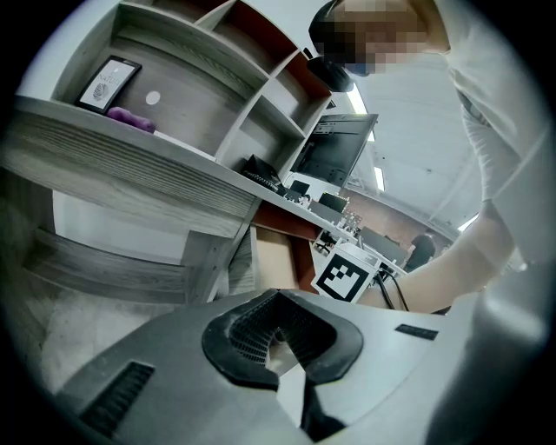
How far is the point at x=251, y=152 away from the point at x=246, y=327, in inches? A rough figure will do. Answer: About 24 in, straight-line.
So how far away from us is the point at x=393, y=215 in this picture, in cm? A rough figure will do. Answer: It's about 377 cm away.
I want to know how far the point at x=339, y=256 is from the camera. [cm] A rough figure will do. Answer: 16 cm.
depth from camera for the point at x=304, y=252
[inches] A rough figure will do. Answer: Maybe 13 in.
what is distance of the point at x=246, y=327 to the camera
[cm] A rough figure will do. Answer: Around 7 cm.
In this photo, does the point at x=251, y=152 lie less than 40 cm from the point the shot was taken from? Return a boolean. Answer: False
